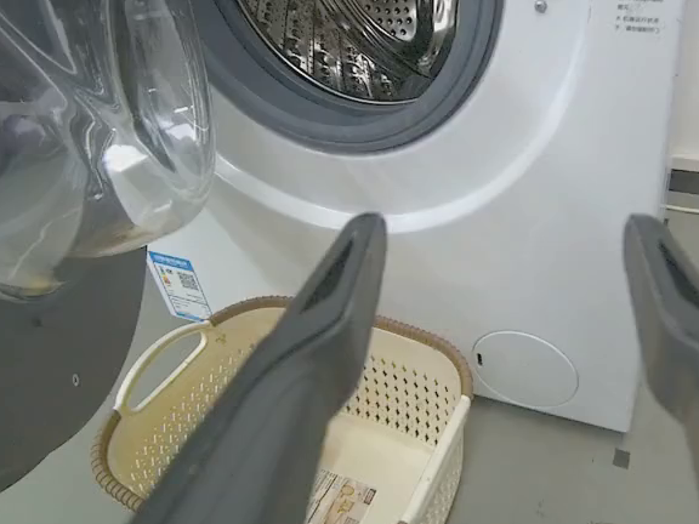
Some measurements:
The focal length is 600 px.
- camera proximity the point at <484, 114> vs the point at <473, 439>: the point at <484, 114>
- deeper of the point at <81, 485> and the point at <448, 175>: the point at <81, 485>
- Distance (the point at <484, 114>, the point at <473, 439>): 14.5 inches
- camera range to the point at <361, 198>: 23.1 inches
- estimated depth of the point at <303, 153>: 23.6 inches
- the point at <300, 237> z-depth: 25.4 inches
